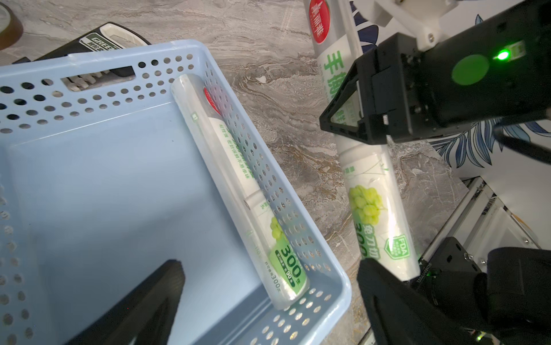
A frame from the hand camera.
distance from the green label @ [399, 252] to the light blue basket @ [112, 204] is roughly 0.307 m
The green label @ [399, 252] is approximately 0.022 m in width.
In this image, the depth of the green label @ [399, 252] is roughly 0.177 m.
